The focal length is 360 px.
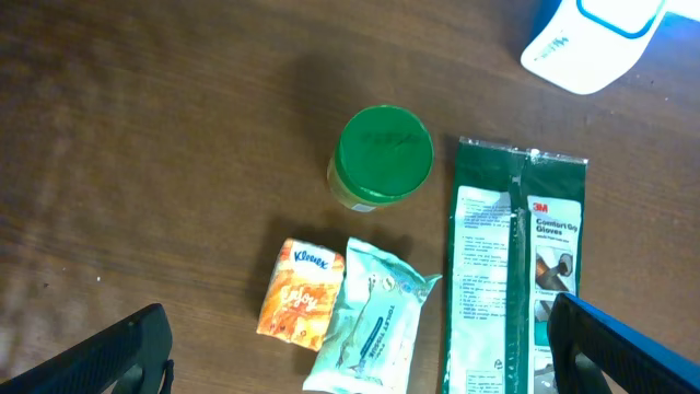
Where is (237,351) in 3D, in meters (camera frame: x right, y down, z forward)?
(-0.091, 0.125, 0.285)

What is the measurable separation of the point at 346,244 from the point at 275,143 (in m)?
0.110

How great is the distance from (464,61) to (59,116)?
0.374 meters

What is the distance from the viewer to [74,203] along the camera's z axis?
28.4cm

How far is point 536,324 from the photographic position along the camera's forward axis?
0.313 m

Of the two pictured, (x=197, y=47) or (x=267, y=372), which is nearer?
(x=267, y=372)

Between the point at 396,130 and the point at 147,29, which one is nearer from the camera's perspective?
the point at 396,130

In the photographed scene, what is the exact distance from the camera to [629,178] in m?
0.372

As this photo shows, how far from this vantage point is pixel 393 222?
323mm

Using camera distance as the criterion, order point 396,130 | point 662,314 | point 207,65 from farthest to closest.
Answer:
1. point 662,314
2. point 207,65
3. point 396,130

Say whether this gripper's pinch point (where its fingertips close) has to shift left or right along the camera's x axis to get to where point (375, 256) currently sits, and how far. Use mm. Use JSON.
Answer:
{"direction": "right", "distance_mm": 21}

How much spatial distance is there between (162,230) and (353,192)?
0.166 metres

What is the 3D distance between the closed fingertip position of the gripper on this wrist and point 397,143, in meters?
0.169

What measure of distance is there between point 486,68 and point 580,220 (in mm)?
179

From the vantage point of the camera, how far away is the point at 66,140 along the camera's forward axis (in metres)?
0.291

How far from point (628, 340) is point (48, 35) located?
1.397 ft

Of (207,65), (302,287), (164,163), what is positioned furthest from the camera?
(207,65)

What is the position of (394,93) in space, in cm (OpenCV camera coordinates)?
(4.3, -10.1, 34.5)

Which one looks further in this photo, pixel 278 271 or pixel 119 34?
pixel 119 34

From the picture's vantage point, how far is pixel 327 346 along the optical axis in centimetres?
27.8

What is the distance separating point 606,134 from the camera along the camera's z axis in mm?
377

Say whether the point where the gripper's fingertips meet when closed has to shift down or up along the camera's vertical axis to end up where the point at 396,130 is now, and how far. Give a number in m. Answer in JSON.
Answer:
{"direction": "up", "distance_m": 0.080}

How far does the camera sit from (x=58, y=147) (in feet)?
0.949

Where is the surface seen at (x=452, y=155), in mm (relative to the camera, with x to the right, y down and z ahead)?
(98, -40, 344)

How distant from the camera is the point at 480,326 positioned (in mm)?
308

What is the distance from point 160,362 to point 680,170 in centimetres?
51.1

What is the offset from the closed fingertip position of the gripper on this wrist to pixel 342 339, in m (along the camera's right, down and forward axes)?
(-0.005, 0.078, 0.182)
